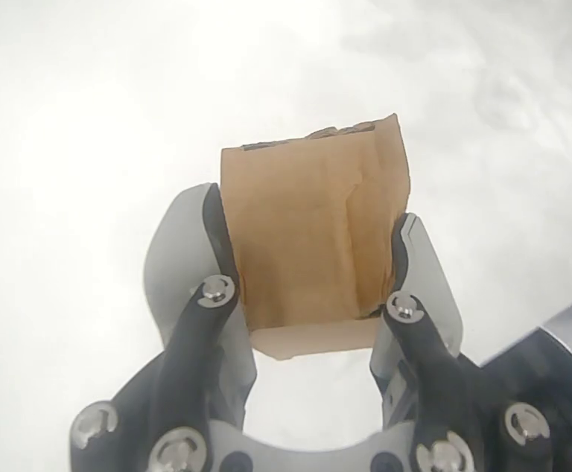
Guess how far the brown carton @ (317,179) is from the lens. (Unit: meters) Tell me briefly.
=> Close to 0.119 metres.
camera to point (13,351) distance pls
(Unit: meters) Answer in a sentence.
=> It's roughly 0.379 metres from the lens.
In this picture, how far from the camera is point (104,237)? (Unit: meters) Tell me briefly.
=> Somewhere near 0.364 metres.
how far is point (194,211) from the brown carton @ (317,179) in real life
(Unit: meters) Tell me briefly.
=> About 0.043 metres.
